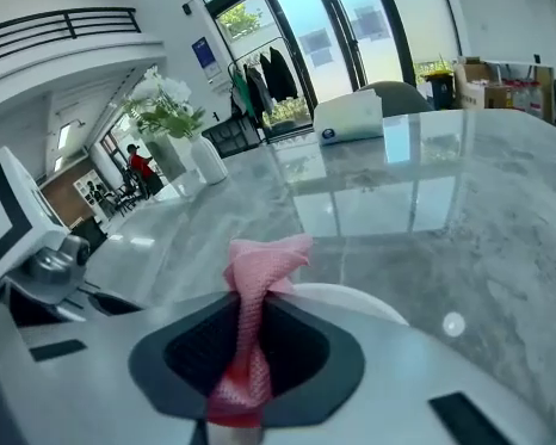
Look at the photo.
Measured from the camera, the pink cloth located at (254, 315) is 10 centimeters away.
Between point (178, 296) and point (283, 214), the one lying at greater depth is point (283, 214).
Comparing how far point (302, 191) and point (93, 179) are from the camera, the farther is point (93, 179).
